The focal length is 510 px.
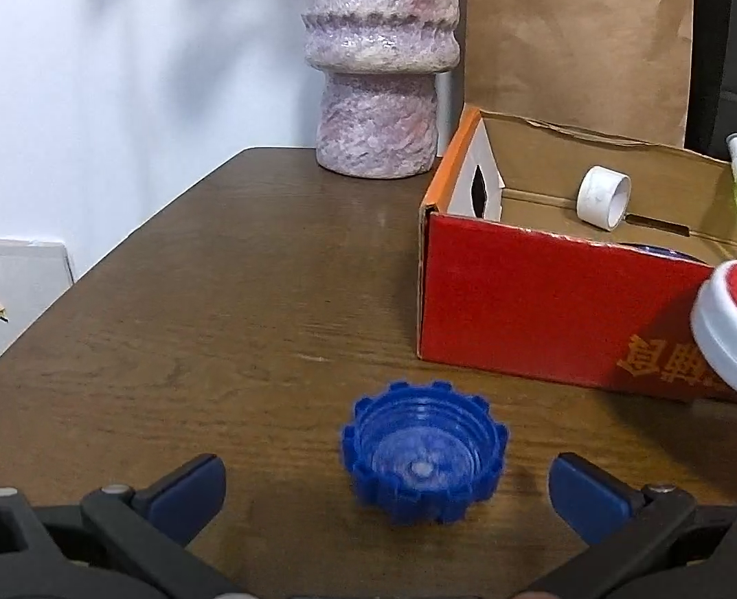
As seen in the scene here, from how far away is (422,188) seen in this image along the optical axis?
41.1cm

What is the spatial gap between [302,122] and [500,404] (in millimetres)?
424

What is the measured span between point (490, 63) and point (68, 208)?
23.80 inches

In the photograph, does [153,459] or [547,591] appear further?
[153,459]

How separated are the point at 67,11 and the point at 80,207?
283 mm

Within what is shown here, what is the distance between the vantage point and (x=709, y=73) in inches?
13.09

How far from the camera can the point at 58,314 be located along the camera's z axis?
0.257m

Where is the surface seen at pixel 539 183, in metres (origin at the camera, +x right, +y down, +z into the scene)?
(0.136, -0.094, 0.388)

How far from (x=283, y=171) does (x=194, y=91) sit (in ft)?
0.651

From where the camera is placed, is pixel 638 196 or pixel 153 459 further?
pixel 638 196

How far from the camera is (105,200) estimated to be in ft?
2.089

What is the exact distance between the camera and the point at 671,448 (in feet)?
0.578

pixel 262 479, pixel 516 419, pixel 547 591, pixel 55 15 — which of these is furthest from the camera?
pixel 55 15

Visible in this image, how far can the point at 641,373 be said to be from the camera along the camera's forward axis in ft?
0.641

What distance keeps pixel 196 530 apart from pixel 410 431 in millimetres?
82

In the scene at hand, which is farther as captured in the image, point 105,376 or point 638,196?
point 638,196

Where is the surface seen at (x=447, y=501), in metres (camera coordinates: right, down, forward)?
(0.023, 0.060, 0.143)

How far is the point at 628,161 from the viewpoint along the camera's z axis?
35.5cm

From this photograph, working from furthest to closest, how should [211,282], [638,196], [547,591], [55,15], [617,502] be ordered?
1. [55,15]
2. [638,196]
3. [211,282]
4. [617,502]
5. [547,591]

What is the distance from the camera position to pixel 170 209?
1.243 ft

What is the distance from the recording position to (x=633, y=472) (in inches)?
6.61

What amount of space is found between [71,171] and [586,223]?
2.134 ft

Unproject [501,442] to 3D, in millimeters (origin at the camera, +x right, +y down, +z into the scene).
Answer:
(43, 46, 158)
